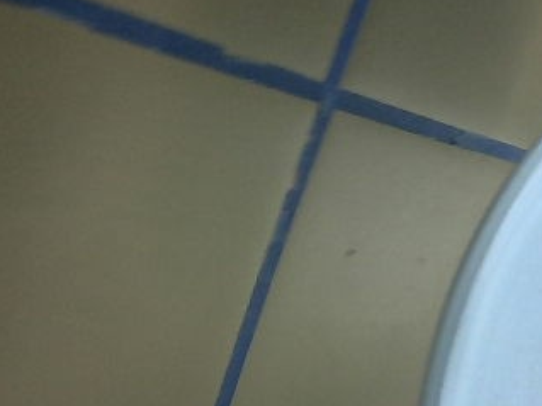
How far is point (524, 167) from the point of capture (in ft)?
0.583

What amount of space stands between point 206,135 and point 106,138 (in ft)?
0.117

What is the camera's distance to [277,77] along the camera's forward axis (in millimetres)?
292

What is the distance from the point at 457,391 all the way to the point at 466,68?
0.198 metres

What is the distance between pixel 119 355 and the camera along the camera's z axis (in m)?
0.277

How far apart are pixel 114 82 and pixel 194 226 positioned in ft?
0.189

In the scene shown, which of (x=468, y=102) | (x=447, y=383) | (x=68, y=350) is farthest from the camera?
(x=468, y=102)

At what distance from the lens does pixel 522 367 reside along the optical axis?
0.193 meters

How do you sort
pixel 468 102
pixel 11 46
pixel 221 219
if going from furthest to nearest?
pixel 468 102 > pixel 221 219 > pixel 11 46

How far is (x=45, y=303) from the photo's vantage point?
260 millimetres

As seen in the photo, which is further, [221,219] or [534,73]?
[534,73]

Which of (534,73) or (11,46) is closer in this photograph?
(11,46)

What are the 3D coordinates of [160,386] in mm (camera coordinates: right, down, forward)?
(-39, 66, 288)

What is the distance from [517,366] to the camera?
7.60 inches

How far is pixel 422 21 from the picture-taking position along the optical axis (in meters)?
0.329

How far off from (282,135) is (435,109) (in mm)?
81

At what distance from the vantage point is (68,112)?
0.830 ft

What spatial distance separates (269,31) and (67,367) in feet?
0.445

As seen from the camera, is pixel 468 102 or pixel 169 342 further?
pixel 468 102

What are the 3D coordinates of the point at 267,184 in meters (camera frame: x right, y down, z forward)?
(-0.001, -0.007, 0.297)

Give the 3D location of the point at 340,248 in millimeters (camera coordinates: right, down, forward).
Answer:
(29, 19, 322)

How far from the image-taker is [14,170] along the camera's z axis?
0.247m

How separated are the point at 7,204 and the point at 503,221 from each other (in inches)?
5.92
